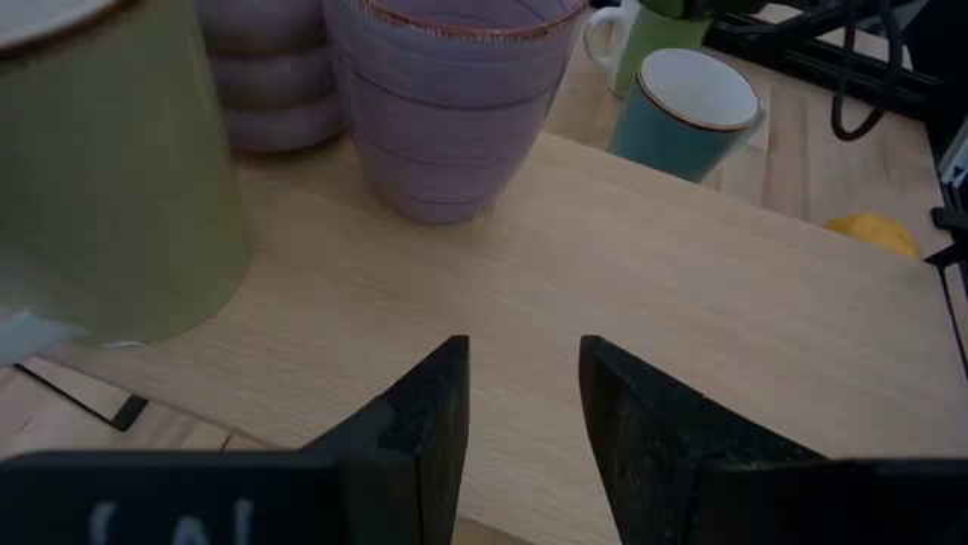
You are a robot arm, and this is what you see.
Which side would I find the ribbed lavender mug at 448,65 on relative to my fingers, left or right?
a: left
b: right
Answer: a
Which side would I find the teal-sided mug at 693,112 on relative to my fingers, left or right?
a: left
b: right
Answer: b
wrist cam says up or down from the gripper's centerline for the teal-sided mug at 693,112?
a: down
b: up
Answer: b
How far does the hand need to go straight ahead to be even with the ribbed lavender mug at 448,65?
a: 8.4 cm
b: 12.1 cm
c: 5.8 cm
d: 17.4 cm
Answer: c
